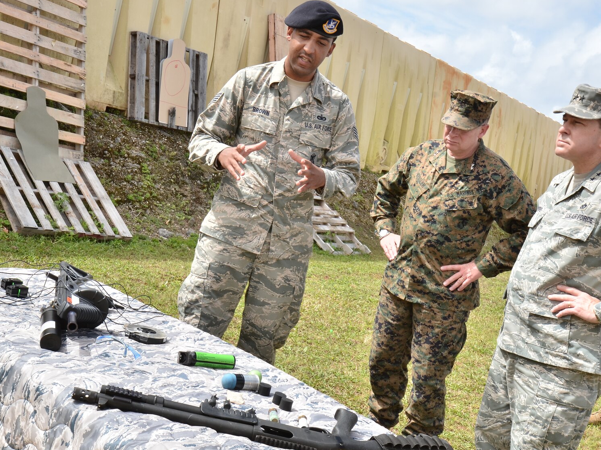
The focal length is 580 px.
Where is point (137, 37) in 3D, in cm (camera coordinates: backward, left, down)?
(-893, 250, -288)

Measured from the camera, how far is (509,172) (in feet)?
10.1

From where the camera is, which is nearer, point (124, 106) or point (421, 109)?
point (124, 106)

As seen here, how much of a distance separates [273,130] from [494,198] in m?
1.20

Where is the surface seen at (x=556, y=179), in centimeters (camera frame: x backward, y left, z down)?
(-283, -123, -22)

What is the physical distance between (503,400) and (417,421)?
0.66m

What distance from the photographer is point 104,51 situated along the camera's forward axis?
8571mm

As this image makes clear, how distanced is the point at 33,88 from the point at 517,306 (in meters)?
6.67

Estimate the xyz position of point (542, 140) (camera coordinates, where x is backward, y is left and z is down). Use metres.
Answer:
(-23.19, -9.53, -3.35)

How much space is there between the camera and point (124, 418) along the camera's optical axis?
1443 mm

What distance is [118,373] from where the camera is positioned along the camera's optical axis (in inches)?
68.5

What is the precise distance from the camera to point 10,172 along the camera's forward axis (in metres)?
6.71

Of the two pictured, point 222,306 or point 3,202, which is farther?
point 3,202

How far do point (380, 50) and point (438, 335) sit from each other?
39.1ft

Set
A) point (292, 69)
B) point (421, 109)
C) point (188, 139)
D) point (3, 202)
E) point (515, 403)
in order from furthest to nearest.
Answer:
point (421, 109) > point (188, 139) > point (3, 202) > point (292, 69) > point (515, 403)

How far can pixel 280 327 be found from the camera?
3127mm

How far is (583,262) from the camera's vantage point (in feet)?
7.96

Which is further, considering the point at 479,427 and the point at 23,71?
the point at 23,71

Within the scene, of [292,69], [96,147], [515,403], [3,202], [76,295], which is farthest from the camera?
[96,147]

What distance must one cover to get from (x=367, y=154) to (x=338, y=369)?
9986mm

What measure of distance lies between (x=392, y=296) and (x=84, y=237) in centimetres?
447

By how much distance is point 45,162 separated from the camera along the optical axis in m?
7.00

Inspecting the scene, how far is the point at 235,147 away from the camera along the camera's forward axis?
2.96 metres
